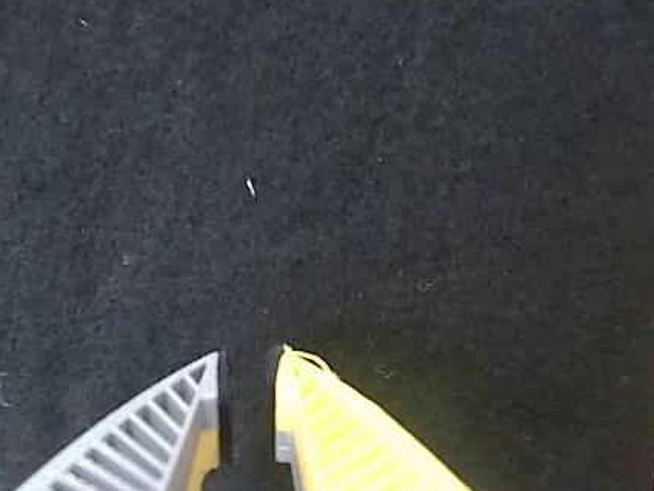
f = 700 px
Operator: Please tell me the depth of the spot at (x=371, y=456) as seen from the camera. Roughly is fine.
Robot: 0.11m.
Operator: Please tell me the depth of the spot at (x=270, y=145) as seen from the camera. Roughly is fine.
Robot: 0.16m.
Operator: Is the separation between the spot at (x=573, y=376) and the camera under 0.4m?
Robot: Yes.
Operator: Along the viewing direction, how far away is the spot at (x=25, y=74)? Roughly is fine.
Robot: 0.16m.
